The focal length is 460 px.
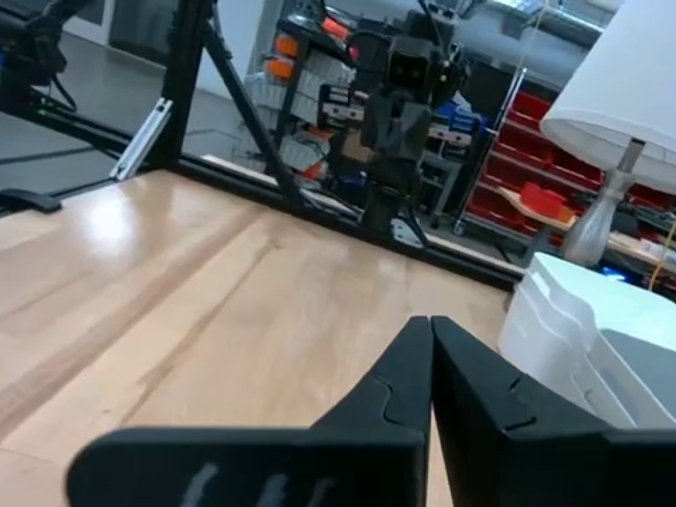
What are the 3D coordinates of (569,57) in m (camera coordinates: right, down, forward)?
(2.329, -1.976, 4.385)

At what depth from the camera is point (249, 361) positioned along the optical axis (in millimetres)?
377

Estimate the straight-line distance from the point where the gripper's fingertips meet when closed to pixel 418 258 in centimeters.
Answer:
65.4

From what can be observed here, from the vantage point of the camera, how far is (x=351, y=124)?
1.746ft

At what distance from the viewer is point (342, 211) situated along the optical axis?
77.9cm

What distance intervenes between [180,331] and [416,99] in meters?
0.338

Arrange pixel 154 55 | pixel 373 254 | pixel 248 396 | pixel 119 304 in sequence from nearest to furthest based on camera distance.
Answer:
pixel 248 396 < pixel 119 304 < pixel 373 254 < pixel 154 55

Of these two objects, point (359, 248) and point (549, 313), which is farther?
point (359, 248)

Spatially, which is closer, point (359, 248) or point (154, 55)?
point (359, 248)

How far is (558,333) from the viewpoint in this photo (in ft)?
1.372

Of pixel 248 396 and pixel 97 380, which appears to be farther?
pixel 248 396

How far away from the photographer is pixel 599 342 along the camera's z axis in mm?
324

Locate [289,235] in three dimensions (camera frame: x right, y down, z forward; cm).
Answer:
(-6.7, -2.5, 66.4)

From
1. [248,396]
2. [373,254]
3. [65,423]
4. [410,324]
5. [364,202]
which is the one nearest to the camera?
[410,324]

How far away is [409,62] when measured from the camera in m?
0.481

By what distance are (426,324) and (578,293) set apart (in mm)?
416

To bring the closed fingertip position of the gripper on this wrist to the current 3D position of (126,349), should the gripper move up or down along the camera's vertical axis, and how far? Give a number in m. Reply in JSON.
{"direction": "down", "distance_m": 0.051}

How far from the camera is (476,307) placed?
641 mm

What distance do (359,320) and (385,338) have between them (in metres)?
0.037

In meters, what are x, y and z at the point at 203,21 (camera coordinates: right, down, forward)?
(-0.193, -0.336, 0.682)

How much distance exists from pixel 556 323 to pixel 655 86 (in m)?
0.293

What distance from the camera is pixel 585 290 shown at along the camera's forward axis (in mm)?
463

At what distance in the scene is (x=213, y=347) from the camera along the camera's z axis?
38.1cm

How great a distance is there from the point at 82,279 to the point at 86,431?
177 mm

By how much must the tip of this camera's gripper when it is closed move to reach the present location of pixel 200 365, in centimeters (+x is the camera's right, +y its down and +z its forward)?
(-12.4, 6.6, 24.8)

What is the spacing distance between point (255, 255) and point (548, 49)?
4916mm

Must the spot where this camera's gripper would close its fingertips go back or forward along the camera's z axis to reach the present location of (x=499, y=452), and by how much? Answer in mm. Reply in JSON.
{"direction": "back", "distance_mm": 50}
